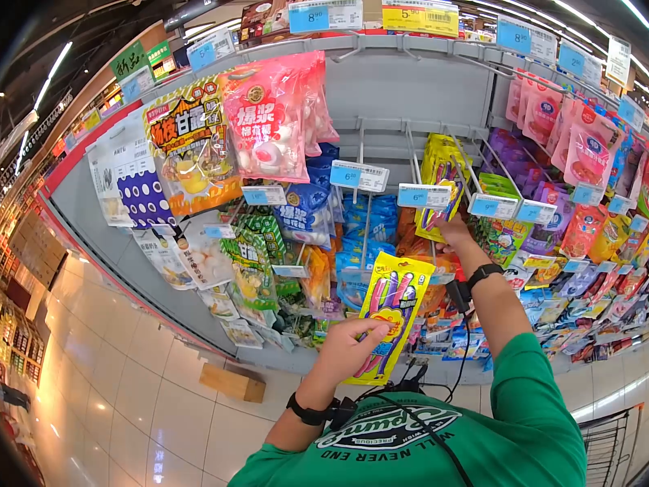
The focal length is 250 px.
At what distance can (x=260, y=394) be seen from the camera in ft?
4.364

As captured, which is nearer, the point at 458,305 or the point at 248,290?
the point at 458,305

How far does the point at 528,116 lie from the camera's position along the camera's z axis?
370 millimetres

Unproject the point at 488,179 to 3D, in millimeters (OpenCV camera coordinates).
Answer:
(368, -149, 463)

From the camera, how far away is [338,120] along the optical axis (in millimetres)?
638

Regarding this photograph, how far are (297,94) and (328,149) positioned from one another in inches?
11.83

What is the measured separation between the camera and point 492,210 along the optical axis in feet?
1.100

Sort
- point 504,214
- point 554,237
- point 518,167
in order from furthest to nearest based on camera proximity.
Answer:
point 518,167
point 554,237
point 504,214

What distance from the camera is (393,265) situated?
0.361m

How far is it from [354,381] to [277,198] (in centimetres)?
34.8

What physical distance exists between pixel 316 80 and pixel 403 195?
0.897 feet

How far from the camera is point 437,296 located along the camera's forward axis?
0.667 m

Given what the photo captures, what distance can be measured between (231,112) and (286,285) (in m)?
0.485

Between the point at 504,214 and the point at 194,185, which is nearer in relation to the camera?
the point at 504,214

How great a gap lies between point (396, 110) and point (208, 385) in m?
1.807

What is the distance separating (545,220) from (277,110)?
0.490 metres

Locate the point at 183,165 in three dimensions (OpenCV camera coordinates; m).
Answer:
(-0.277, -0.153, 0.416)

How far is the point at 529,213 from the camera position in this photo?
31.0 cm

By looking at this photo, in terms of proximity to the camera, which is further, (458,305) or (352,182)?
(458,305)

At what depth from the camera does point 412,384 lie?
569 millimetres

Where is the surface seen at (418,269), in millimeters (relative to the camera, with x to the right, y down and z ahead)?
(145, 40, 367)

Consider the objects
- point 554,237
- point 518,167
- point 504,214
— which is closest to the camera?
point 504,214

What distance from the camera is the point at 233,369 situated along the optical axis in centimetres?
151.6
